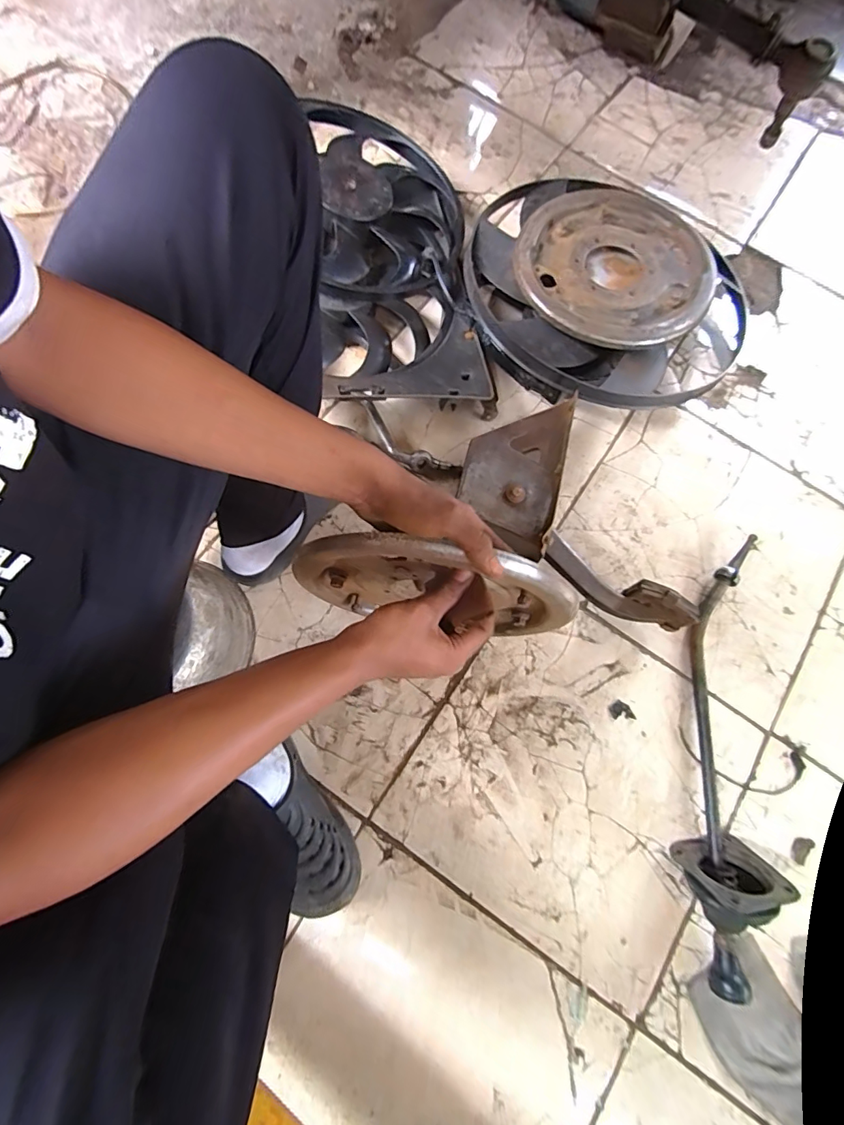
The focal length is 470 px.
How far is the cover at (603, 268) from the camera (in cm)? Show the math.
Opposite edges: (512, 268), (717, 268)
True size ≈ 31.9 cm
Size in the image = 717 - 512 = 205 px
Distance = focal length * true size / size in the image = 470 * 31.9 / 205 = 73.1 cm
